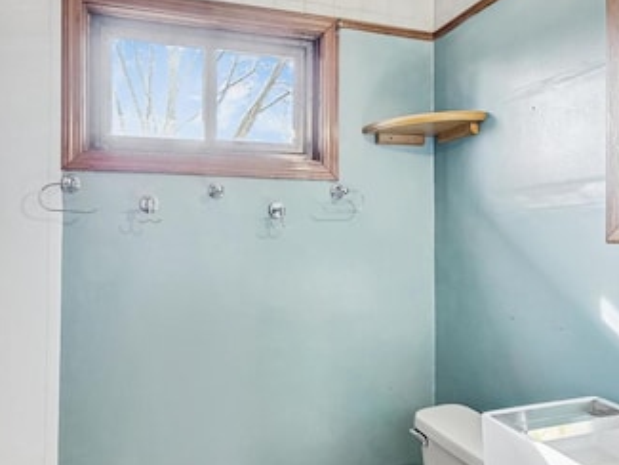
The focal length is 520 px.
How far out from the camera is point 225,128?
6.14 ft

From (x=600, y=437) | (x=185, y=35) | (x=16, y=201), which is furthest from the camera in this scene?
(x=185, y=35)

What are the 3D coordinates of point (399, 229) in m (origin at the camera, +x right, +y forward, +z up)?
(0.34, 2.00, 0.00)

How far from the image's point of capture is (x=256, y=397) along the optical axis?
1775 mm

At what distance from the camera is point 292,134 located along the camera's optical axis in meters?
1.96

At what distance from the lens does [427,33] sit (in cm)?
207

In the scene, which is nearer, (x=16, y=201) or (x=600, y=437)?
(x=600, y=437)

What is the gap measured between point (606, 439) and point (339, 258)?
1.01 m

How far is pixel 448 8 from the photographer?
1997 mm

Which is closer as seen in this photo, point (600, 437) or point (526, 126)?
point (600, 437)

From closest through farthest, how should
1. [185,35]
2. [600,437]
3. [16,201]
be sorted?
[600,437] < [16,201] < [185,35]

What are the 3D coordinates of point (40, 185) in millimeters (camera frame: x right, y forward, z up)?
(-826, 1562, 140)

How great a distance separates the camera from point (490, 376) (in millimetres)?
1721

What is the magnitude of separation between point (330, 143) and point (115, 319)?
0.96 m

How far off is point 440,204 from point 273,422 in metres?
1.02

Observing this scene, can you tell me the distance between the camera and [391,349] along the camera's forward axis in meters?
1.96

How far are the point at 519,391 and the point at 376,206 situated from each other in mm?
798

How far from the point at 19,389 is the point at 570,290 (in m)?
1.63

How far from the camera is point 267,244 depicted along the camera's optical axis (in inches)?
71.3

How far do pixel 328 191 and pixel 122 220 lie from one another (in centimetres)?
72

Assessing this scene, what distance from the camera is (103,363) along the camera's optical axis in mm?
1610

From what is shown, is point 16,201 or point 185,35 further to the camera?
point 185,35

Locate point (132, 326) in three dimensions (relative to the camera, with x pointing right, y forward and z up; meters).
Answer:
(-0.58, 1.65, -0.31)
